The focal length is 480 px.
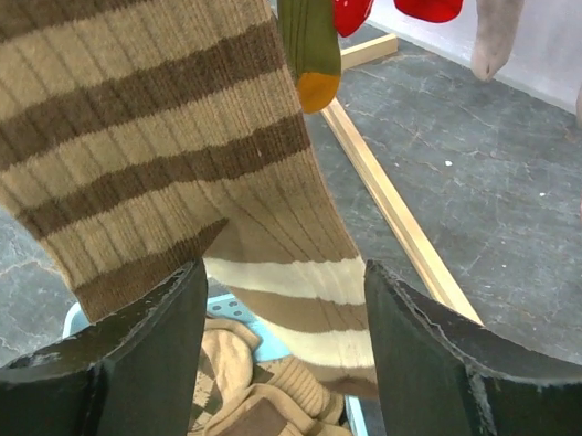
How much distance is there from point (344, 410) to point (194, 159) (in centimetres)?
28.7

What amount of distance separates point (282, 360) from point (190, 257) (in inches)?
10.75

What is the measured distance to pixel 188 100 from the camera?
0.384 feet

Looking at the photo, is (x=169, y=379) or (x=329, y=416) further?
(x=329, y=416)

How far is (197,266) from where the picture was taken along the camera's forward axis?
135 mm

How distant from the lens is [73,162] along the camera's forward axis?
121 mm

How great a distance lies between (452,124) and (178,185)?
0.49 m

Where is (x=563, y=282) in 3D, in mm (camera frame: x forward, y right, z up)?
(416, 239, -56)

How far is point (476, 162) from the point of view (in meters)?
0.52

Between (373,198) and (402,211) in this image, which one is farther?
(373,198)

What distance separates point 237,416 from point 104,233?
0.27 metres

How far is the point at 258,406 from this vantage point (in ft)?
1.18

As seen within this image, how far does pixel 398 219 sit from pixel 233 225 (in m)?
0.32

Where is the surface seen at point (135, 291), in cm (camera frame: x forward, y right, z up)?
(14.9, -4.9, -2.3)

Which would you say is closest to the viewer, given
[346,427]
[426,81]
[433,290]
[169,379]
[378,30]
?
[169,379]

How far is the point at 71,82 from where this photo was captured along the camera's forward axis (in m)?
0.11

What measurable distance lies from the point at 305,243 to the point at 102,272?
0.203ft

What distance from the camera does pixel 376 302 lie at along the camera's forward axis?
12.9 cm

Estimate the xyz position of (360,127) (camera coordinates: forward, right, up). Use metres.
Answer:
(0.582, 0.085, 0.110)

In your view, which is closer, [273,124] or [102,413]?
[102,413]

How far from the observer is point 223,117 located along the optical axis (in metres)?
0.12

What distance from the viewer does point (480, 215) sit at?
474mm

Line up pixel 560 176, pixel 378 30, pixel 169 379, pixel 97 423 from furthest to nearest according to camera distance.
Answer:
pixel 378 30
pixel 560 176
pixel 169 379
pixel 97 423
